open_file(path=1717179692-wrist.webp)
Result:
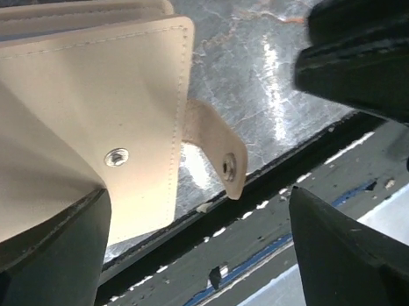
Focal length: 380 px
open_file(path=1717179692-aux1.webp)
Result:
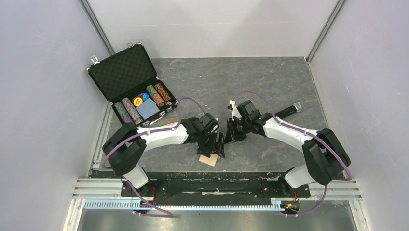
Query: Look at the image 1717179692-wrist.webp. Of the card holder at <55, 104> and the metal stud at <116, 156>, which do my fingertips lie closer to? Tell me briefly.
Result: That would be the metal stud.
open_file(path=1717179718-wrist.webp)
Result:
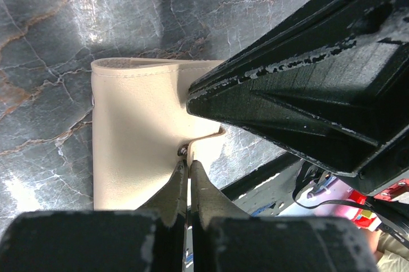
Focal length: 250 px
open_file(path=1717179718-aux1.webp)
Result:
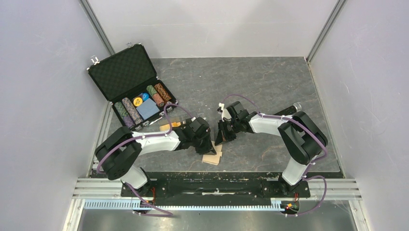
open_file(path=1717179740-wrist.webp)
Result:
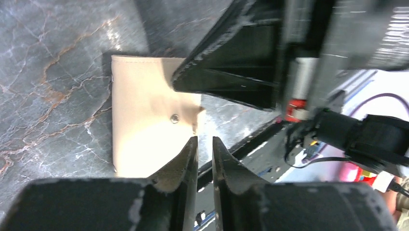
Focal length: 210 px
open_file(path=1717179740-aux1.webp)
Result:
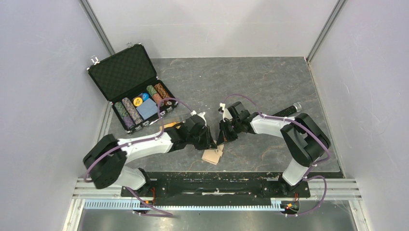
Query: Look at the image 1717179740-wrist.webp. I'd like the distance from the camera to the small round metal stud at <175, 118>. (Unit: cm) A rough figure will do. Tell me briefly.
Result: Roughly 19cm from the viewpoint.
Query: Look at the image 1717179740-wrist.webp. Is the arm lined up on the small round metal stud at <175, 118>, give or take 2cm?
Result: no
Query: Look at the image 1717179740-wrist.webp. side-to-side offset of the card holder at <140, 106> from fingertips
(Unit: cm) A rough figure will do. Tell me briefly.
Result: Close to 5cm left.
